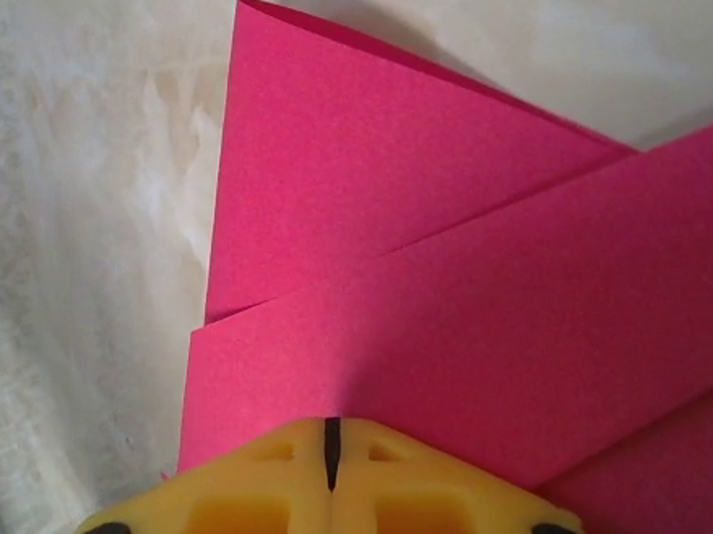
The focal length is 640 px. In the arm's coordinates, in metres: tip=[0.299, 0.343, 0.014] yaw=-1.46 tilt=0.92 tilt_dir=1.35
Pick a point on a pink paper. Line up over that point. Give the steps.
Pink paper: at (543, 328)
Where the gripper would land: (361, 442)
Offset right in the image ≈ 0.030 m
Offset up in the image ≈ 0.028 m
Image right, in the arm's axes = (cos(yaw), sin(yaw)) = (cos(-1.46), sin(-1.46)) = (0.111, -0.994)
Image up, in the arm's axes = (-sin(yaw), cos(yaw)) = (0.994, 0.111)
Move = offset right × image right + offset up × image up = 0.030 × (0.111, -0.994) + 0.028 × (0.994, 0.111) = (0.031, -0.027) m
Goal = tip + move = (0.299, 0.343) + (0.031, -0.027) = (0.330, 0.316) m
Length of the move = √(0.031² + (-0.027)²) = 0.041 m
Lined up before the move (within 0.02 m)? 0.041 ≥ 0.02, so no
